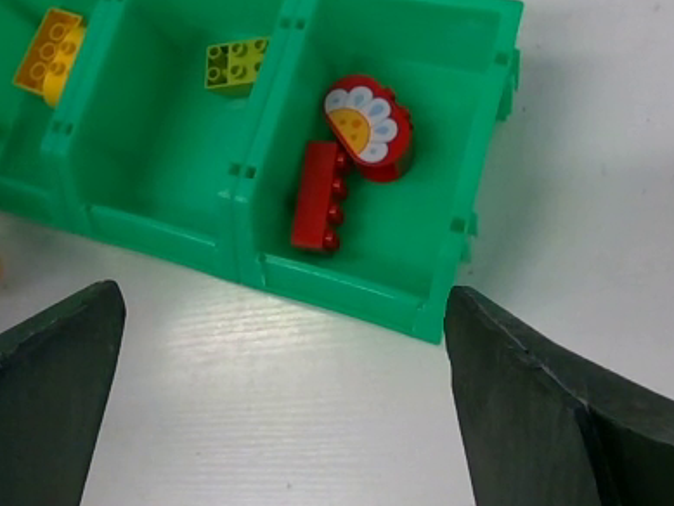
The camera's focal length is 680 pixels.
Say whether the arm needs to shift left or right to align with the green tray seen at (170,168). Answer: left
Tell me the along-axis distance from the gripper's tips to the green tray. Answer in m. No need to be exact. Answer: 0.24
